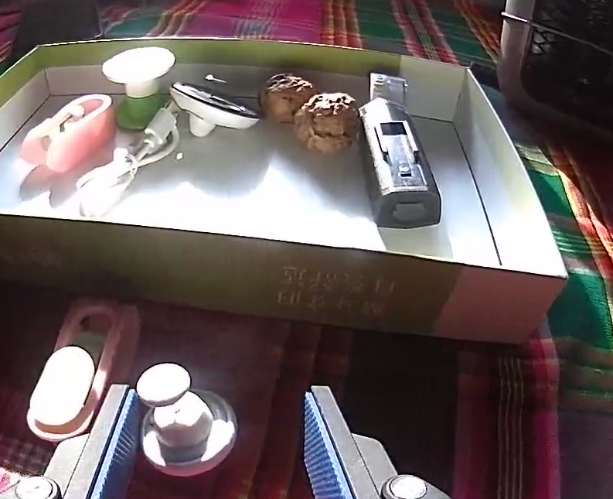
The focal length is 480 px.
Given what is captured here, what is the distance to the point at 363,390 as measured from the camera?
14.0 cm

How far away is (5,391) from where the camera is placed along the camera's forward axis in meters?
0.12

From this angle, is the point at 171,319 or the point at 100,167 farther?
the point at 100,167

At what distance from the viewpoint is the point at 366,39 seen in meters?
0.34

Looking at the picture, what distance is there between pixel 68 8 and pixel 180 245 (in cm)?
35.6

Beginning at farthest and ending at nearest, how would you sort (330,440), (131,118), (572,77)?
(572,77) → (131,118) → (330,440)

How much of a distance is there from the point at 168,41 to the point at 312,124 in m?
0.10

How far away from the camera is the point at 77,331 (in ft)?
0.40

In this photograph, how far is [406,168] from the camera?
18.5 centimetres

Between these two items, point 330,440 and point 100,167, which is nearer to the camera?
point 330,440

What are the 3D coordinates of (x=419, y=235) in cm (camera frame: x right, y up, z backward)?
(4.6, 0.6, -18.8)

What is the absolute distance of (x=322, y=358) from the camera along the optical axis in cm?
14.7

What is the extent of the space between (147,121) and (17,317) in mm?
122

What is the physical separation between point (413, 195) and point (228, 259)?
8.1 cm

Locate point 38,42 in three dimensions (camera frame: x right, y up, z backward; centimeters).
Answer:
(-19.6, 16.3, -29.7)

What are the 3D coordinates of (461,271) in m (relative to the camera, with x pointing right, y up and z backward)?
(0.044, -0.006, -0.131)

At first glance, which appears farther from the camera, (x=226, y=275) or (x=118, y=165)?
(x=118, y=165)

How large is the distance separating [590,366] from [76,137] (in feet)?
0.78

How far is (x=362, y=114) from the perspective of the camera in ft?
0.71

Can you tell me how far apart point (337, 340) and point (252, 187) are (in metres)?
0.08

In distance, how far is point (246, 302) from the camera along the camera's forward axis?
146mm

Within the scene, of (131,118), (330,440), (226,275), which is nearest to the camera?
(330,440)

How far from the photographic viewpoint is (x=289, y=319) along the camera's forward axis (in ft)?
0.50
